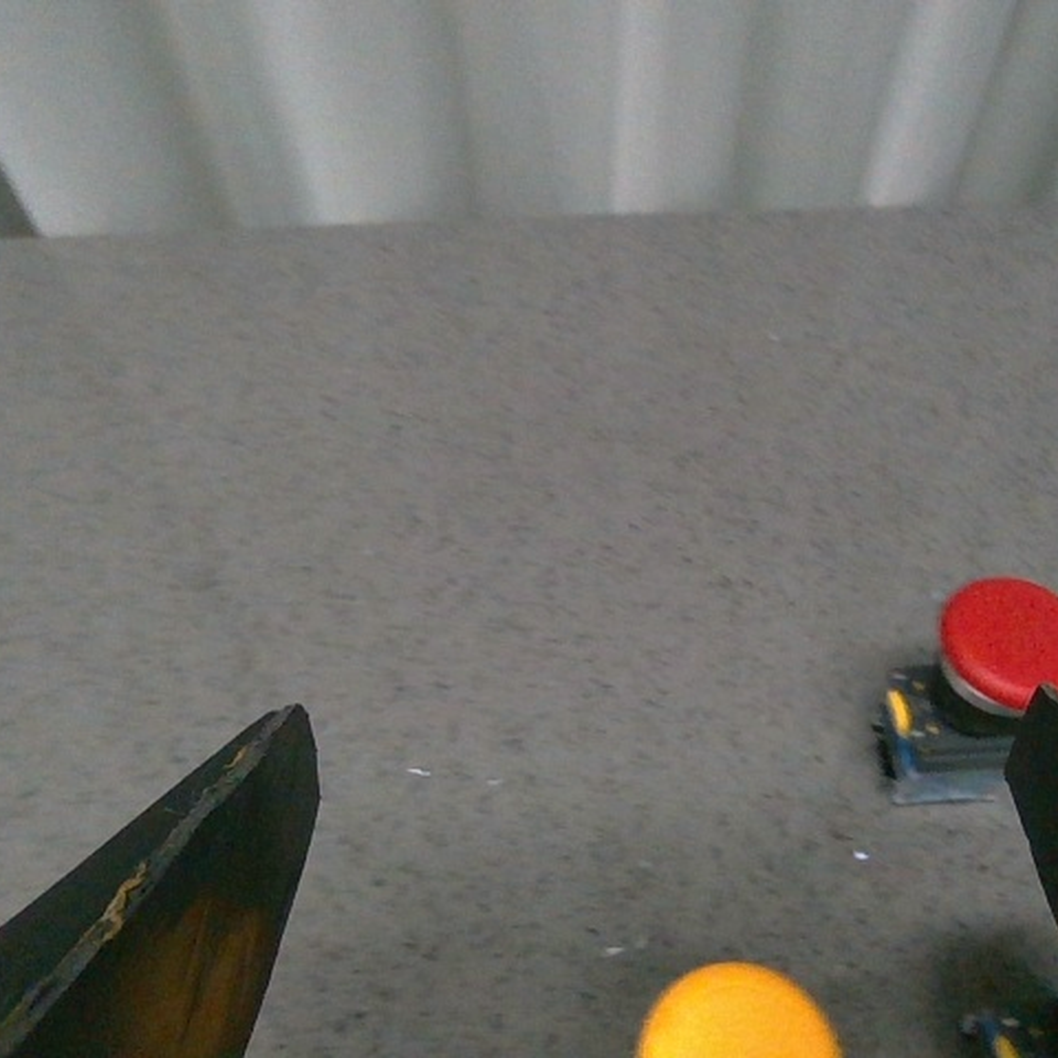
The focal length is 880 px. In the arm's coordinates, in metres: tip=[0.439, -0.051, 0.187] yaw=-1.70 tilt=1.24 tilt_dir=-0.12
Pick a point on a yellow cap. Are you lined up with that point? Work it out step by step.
Yellow cap: pixel (730, 1008)
Where the gripper would land if lowered vertically: (606, 1048)
Offset right in the picture ≈ 0.021 m
Offset up in the picture ≈ -0.007 m, after correcting for the viewing angle (in raw pixels, the point is above the landing spot)
Picture right, in the arm's axes = (cos(yaw), sin(yaw)) = (cos(-1.70), sin(-1.70)) = (-0.129, -0.992)
Picture up, in the arm's axes = (-sin(yaw), cos(yaw)) = (0.992, -0.129)
Move = offset right × picture right + offset up × picture up = 0.021 × (-0.129, -0.992) + (-0.007) × (0.992, -0.129) = (-0.010, -0.020) m
New position = tip + move = (0.439, -0.051) + (-0.010, -0.020) = (0.429, -0.071) m
Length of the move = √((-0.010)² + (-0.020)²) = 0.022 m
Lined up (within 0.02 m)? 0.022 ≥ 0.02, so no
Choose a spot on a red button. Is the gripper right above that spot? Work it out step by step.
Red button: pixel (1015, 638)
Where the gripper would land if lowered vertically: (606, 1048)
Offset right in the picture ≈ 0.101 m
Offset up in the picture ≈ 0.077 m
Picture right, in the arm's axes = (cos(yaw), sin(yaw)) = (cos(-1.70), sin(-1.70)) = (-0.129, -0.992)
Picture up, in the arm's axes = (-sin(yaw), cos(yaw)) = (0.992, -0.129)
Move = offset right × picture right + offset up × picture up = 0.101 × (-0.129, -0.992) + 0.077 × (0.992, -0.129) = (0.063, -0.110) m
New position = tip + move = (0.439, -0.051) + (0.063, -0.110) = (0.502, -0.161) m
Length of the move = √(0.063² + (-0.110)²) = 0.127 m
Lined up (within 0.02 m)? 0.127 ≥ 0.02, so no
